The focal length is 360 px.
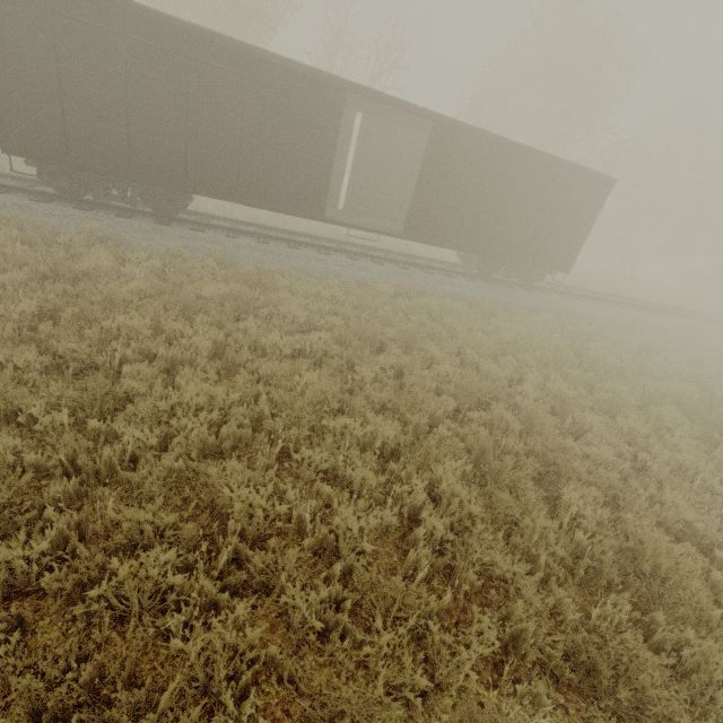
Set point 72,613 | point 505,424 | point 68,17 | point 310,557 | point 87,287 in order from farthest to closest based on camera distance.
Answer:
point 68,17 → point 87,287 → point 505,424 → point 310,557 → point 72,613

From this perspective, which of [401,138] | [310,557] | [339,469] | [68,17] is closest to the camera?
[310,557]

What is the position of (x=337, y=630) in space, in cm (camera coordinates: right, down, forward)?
(-21, 235, 316)

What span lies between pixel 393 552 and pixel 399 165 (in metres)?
14.4

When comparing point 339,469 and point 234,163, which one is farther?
point 234,163

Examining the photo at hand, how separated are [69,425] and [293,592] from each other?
3576 millimetres

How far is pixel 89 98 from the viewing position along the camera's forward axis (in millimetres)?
8609

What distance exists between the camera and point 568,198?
13.4 meters

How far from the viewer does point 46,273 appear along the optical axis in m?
6.87

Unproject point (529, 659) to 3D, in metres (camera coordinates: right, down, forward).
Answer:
(1.44, 2.56, 3.11)

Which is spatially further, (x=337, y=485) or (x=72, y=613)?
(x=337, y=485)

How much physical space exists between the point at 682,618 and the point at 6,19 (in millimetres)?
15197

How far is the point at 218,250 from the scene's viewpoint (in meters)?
10.5

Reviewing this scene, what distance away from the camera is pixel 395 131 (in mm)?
13766

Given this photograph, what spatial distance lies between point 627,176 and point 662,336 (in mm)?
24225

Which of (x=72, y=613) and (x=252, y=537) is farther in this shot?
(x=252, y=537)

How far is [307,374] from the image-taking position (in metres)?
5.54

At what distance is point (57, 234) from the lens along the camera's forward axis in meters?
8.92

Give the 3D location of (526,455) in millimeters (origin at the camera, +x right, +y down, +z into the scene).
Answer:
(2827, 1611, 6176)

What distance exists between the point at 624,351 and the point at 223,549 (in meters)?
13.3

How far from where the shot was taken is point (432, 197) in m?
12.0

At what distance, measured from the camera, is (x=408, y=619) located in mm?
3086
